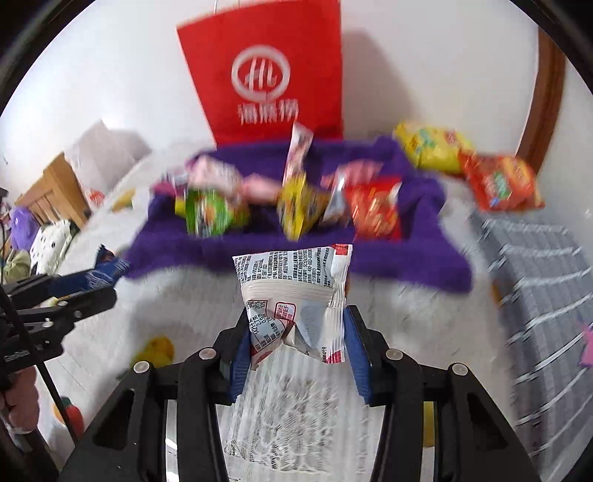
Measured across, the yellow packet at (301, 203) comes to 2 inches.
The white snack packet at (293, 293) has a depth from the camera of 5 inches.
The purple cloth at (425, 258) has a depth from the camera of 7 inches.
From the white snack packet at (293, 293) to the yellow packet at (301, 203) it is 4 inches.
